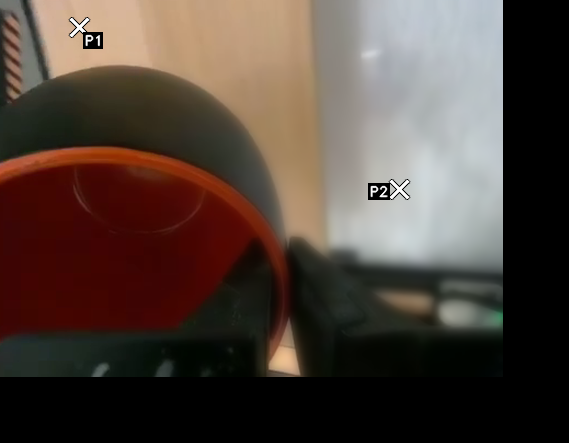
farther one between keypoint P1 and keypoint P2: keypoint P2
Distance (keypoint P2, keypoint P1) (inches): 11.6
